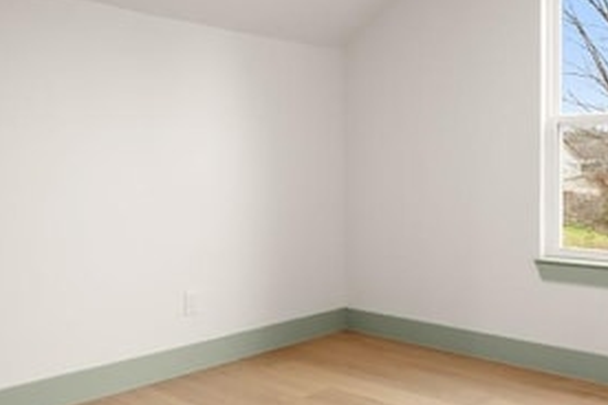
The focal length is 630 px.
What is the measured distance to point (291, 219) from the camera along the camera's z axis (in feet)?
14.1

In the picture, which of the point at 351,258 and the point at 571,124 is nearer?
the point at 571,124

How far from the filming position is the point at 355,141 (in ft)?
14.6

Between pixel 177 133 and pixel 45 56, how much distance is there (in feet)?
2.55

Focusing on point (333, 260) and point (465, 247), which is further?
point (333, 260)

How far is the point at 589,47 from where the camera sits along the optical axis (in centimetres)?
324

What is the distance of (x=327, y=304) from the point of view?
178 inches

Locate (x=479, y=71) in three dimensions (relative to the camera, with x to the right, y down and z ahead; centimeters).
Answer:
(106, -79, 364)

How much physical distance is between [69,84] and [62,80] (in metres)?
0.04

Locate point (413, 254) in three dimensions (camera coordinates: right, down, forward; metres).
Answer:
(0.73, 0.33, 4.11)

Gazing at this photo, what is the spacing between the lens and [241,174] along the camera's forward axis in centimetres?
404

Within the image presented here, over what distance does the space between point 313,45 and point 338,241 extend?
1378 millimetres

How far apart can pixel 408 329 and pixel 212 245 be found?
135 cm

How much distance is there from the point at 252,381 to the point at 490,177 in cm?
175

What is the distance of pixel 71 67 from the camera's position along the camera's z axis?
3.36 m

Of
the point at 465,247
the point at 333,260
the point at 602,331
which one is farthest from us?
the point at 333,260

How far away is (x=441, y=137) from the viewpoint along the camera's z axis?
3.88 metres

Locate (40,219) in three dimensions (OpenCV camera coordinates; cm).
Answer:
(-121, 6, 331)

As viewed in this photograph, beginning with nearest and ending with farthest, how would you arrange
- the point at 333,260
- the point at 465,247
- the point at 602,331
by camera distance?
the point at 602,331
the point at 465,247
the point at 333,260

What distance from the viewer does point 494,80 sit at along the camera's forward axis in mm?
3566

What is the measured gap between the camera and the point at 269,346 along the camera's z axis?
4179 millimetres

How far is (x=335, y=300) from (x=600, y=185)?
204 centimetres

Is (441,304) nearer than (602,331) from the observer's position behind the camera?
No
